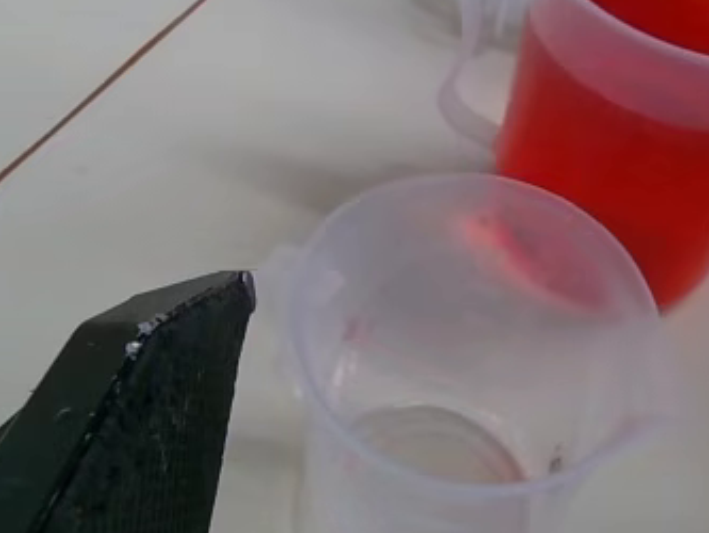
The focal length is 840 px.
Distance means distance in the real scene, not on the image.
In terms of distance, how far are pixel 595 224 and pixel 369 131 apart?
0.332 ft

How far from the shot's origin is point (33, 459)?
0.216 ft

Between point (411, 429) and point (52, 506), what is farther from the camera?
point (411, 429)

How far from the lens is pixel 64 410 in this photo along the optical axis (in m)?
0.070

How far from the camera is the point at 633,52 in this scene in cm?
18.1

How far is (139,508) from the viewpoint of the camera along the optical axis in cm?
7.3

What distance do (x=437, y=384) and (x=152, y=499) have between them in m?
0.151

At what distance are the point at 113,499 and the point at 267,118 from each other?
0.230 metres

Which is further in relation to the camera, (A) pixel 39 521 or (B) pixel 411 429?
(B) pixel 411 429

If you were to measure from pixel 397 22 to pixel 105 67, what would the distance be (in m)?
0.112

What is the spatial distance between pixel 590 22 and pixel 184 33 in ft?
0.585

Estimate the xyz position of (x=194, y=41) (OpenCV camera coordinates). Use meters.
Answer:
(-0.057, -0.083, 0.313)

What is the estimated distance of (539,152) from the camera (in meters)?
0.213

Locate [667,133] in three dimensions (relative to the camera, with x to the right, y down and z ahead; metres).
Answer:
(0.074, -0.031, 0.190)

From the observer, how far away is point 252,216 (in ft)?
0.840

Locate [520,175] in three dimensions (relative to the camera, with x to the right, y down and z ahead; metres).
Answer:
(0.045, -0.025, 0.223)

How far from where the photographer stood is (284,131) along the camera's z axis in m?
0.284

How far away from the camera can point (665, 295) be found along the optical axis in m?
0.232

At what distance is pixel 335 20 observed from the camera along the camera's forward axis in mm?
331

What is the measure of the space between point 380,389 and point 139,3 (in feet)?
0.631
